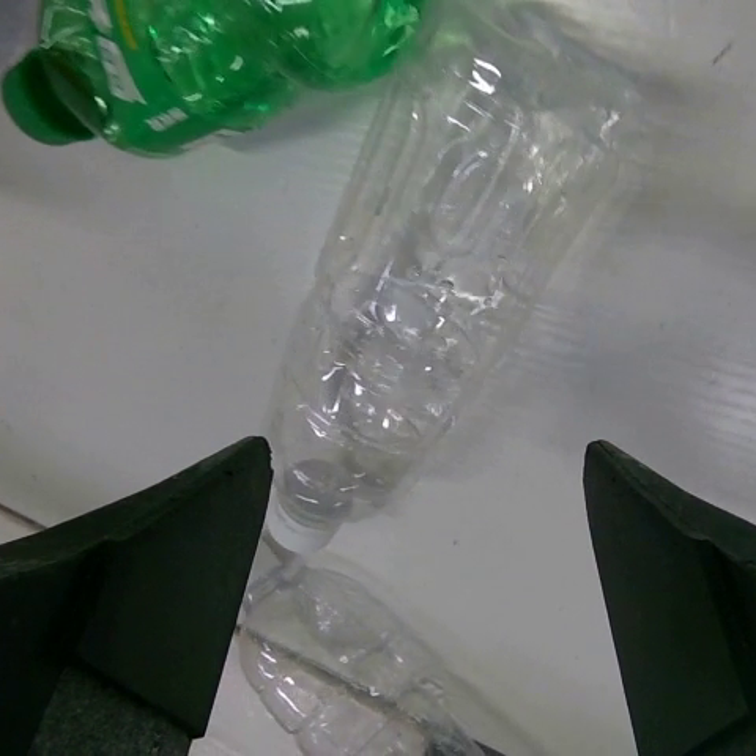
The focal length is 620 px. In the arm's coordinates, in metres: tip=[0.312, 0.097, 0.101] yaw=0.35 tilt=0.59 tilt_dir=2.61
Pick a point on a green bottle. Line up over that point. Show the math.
Green bottle: at (145, 74)
Going straight down, the gripper lands at: (527, 336)
Offset right in the image ≈ -0.096 m
Offset up in the image ≈ 0.085 m
Image right, in the arm's axes = (cos(yaw), sin(yaw)) = (cos(0.35), sin(0.35)) = (0.939, 0.343)
Image up, in the arm's axes = (-sin(yaw), cos(yaw)) = (-0.343, 0.939)
Move = offset right · image right + offset up · image up = -0.096 · (0.939, 0.343) + 0.085 · (-0.343, 0.939) = (-0.119, 0.047) m
New position = tip + move = (0.312, 0.097) + (-0.119, 0.047) = (0.193, 0.144) m
Distance to move = √((-0.119)² + 0.047²) = 0.128 m
Lined up already (within 0.02 m)? 0.128 ≥ 0.02, so no
